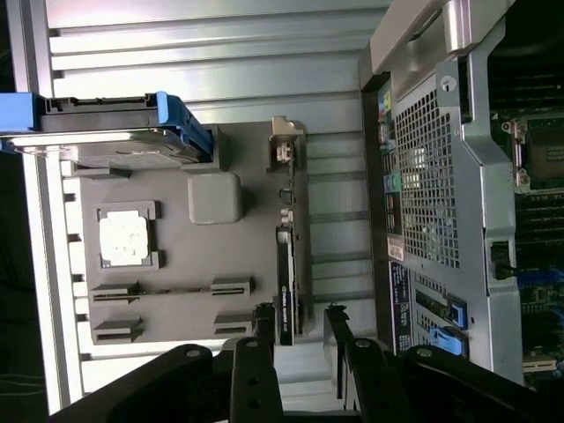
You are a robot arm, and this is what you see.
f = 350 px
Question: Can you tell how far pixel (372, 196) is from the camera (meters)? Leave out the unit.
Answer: 0.325

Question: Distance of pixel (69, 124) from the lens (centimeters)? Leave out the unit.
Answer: 18.2

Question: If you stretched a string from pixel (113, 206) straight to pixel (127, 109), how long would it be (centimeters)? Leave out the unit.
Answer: 16.2

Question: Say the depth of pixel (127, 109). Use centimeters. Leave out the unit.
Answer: 18.3

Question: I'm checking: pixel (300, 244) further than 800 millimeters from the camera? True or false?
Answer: False.

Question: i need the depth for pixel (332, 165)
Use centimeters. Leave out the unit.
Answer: 33.9

